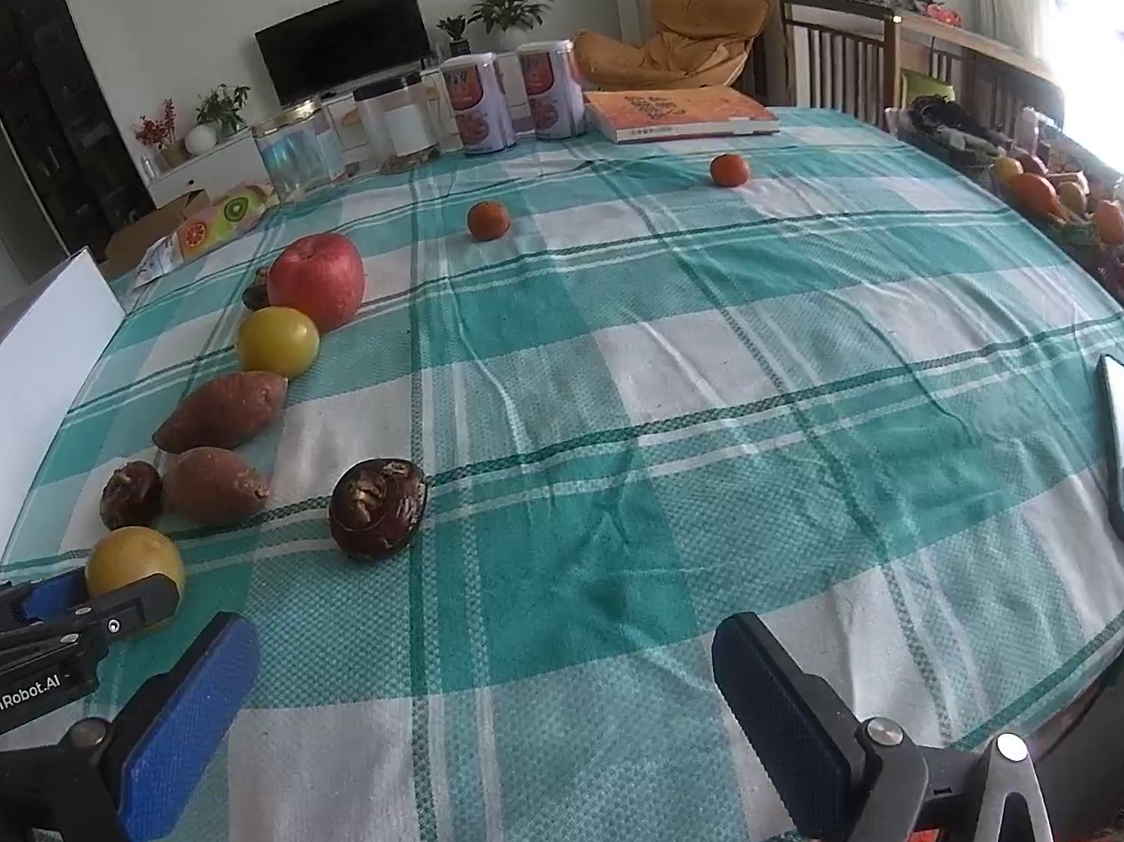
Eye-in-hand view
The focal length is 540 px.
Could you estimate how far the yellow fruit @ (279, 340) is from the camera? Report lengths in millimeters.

286mm

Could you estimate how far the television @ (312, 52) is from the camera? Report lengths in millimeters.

2107mm

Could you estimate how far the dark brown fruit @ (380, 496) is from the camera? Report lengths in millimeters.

207mm

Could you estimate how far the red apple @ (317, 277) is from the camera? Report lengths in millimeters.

309mm

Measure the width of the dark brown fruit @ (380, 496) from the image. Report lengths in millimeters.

39mm

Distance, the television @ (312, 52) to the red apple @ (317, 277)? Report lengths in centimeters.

282.9cm

